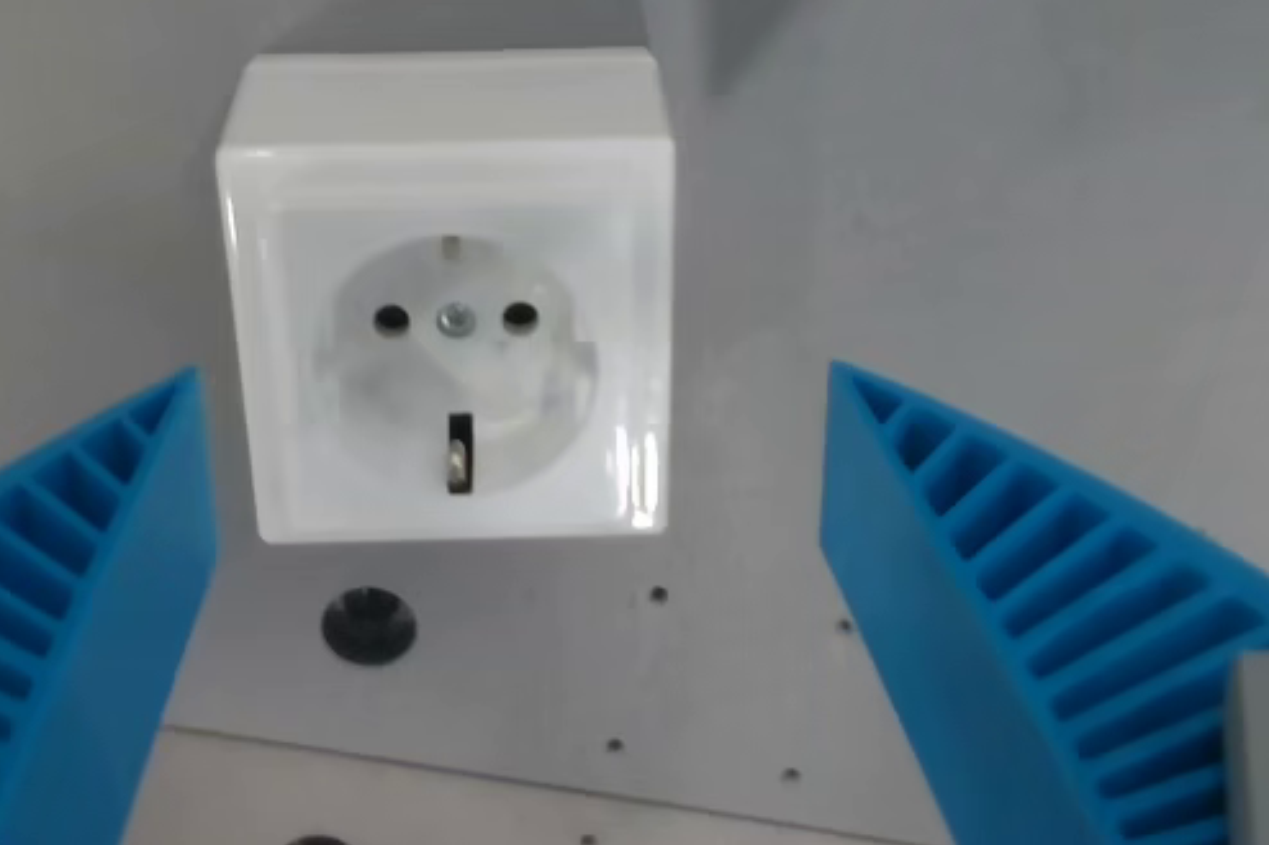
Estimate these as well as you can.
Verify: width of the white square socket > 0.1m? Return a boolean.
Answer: False
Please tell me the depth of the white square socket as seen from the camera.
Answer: That's 0.207m.
